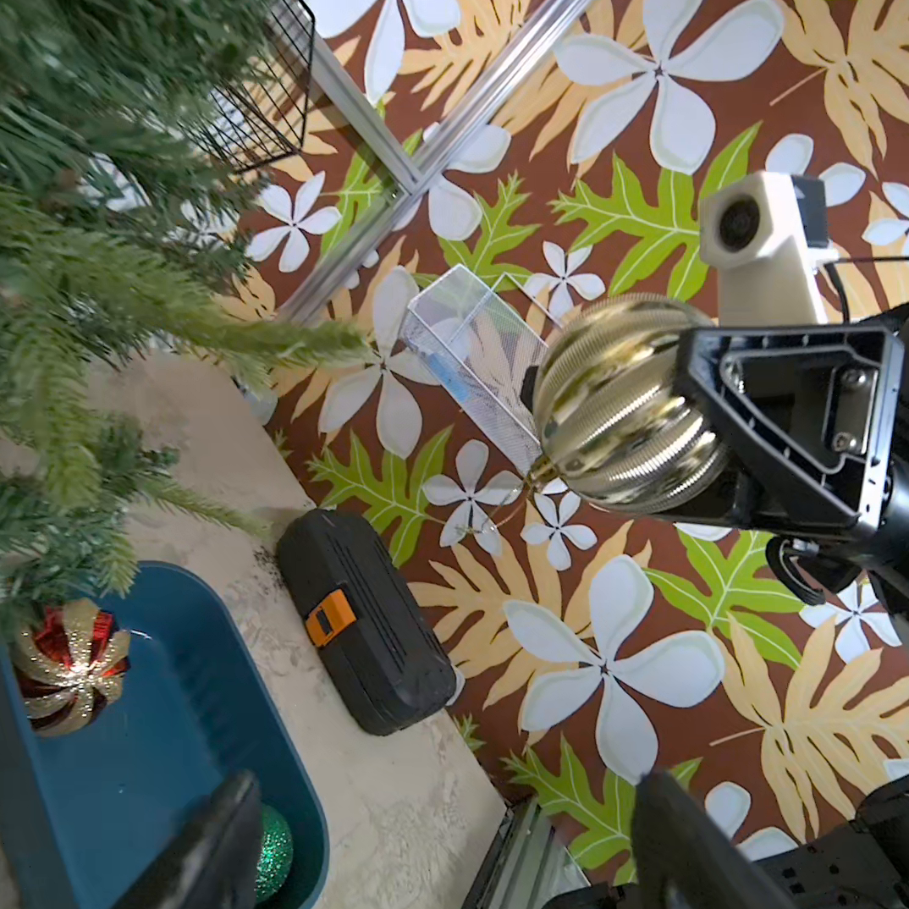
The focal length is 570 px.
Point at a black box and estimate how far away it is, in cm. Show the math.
Position in the image: (382, 653)
Endpoints: (304, 515), (419, 720)
Span in the image = √((419 - 304)² + (720 - 515)²) = 235 px
Actual span ≈ 24.2 cm
Depth = focal length × actual span / span in the image = 570 × 24.2 / 235 = 58.7 cm
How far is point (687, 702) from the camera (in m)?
0.70
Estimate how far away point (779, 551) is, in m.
0.29
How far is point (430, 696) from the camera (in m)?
0.61
